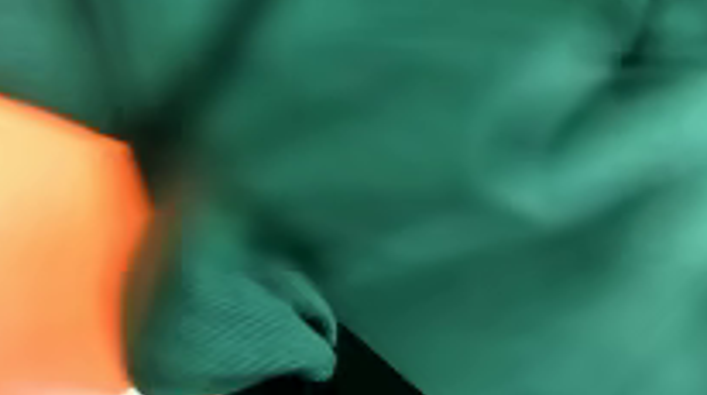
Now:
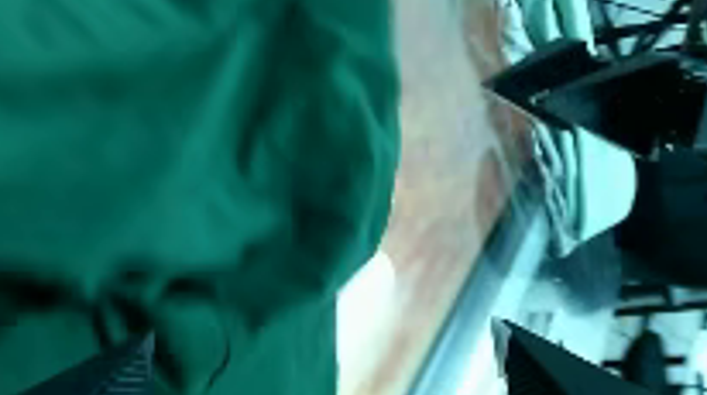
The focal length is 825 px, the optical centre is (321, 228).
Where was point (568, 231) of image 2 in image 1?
out of view
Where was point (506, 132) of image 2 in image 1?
out of view
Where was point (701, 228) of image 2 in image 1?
out of view
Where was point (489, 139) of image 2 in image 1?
out of view
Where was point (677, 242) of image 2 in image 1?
out of view
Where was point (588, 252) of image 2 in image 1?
out of view
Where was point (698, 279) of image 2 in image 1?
out of view
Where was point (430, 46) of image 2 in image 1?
out of view
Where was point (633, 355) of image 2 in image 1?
out of view
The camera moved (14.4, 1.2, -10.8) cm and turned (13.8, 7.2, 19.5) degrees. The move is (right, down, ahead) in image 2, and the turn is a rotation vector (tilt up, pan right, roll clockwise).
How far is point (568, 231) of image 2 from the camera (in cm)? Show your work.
In image 1: out of view, so can't triangulate
Depth by eye ≈ 99.3 cm
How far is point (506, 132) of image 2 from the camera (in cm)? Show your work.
In image 1: out of view, so can't triangulate
Depth by eye ≈ 89.3 cm
